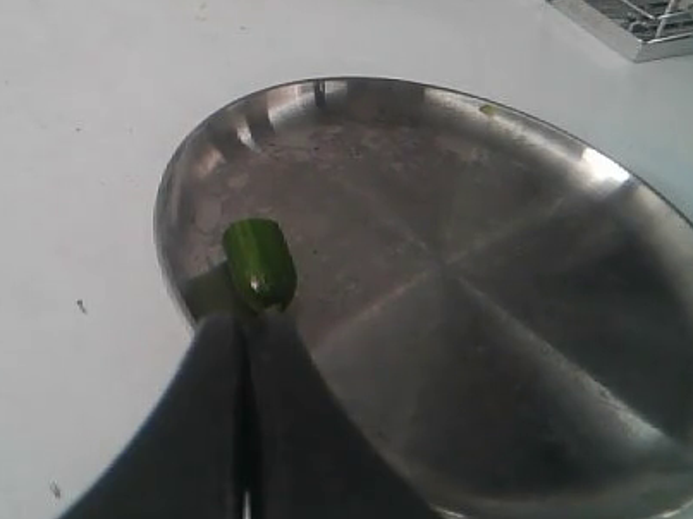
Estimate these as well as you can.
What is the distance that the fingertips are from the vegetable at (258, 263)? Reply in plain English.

Around 21.0 centimeters, I'd say.

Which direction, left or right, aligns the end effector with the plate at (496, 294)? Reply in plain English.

I'm going with right.

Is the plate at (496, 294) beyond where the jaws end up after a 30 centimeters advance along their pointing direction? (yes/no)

No

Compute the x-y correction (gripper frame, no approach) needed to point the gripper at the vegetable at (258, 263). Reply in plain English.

Go 0.7 centimeters to the right and 8.4 centimeters down.

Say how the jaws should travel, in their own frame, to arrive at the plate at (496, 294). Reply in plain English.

In gripper coordinates, the offset from the fingertips to the plate at (496, 294) is 11.0 centimeters to the right, 11.3 centimeters down and 21.8 centimeters forward.

